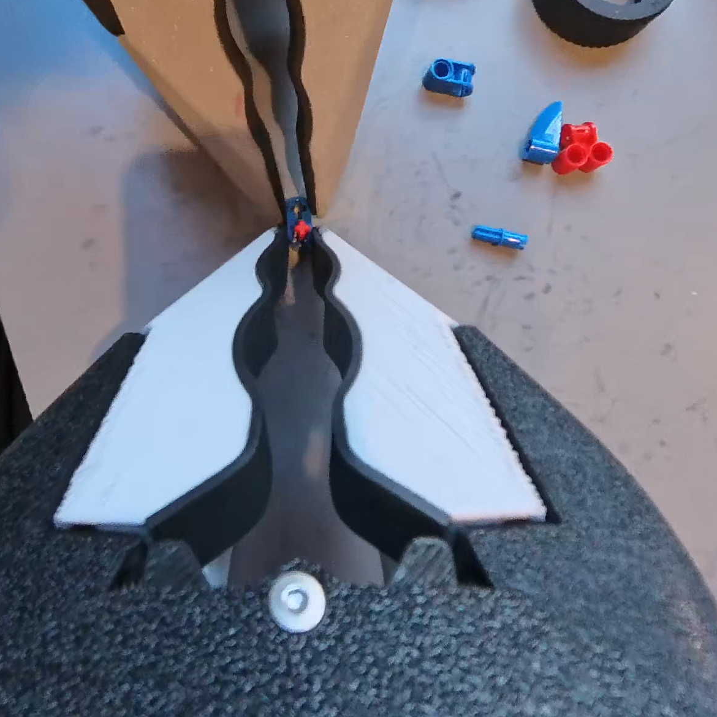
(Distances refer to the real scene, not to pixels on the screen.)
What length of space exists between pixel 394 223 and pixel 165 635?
0.423 feet

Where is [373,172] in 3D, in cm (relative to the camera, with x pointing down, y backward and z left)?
(-6.1, -15.3, -0.4)

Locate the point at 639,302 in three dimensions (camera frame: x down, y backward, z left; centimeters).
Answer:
(-2.0, -16.8, -8.8)

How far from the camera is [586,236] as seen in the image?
16.5 cm

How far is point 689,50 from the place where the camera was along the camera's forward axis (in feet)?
0.555

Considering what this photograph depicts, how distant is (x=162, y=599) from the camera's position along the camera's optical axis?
54 millimetres

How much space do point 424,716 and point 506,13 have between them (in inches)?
7.45

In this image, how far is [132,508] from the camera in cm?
6.5

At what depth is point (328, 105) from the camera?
0.373ft

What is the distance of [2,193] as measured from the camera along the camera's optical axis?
0.134m

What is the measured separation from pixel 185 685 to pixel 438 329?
0.070m

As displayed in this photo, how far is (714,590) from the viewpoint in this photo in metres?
0.173

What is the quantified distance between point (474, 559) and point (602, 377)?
11.9cm

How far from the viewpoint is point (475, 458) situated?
0.252 ft

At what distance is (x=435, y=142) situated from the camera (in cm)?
15.6

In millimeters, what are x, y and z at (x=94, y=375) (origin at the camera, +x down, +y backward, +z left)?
(3, -82, 46)
